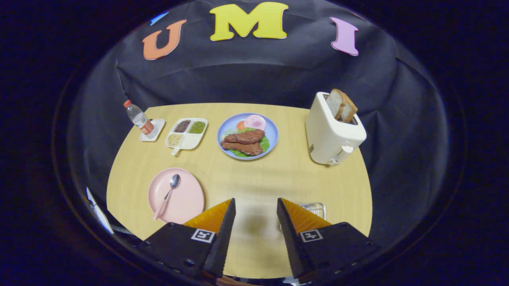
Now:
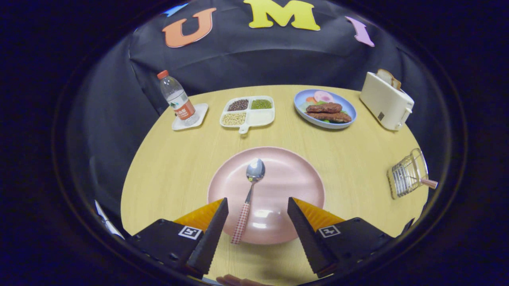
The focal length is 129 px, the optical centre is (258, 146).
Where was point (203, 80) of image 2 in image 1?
[171, 91]
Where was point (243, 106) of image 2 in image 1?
[185, 128]
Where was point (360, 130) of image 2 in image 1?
[276, 162]
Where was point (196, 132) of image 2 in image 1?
[152, 145]
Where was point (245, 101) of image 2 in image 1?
[188, 123]
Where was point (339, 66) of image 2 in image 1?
[302, 81]
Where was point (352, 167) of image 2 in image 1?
[240, 197]
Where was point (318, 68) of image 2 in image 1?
[276, 83]
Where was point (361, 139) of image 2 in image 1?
[269, 172]
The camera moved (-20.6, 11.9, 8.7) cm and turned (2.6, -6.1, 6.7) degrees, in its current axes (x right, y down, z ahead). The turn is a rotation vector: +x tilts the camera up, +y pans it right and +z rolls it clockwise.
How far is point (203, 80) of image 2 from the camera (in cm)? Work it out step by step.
Match in image 1: (171, 91)
Lens distortion: too large to triangulate
Depth by eye ≈ 56.9 cm
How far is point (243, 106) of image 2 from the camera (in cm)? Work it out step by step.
Match in image 1: (185, 128)
Lens distortion: too large to triangulate
Depth by eye ≈ 39.6 cm
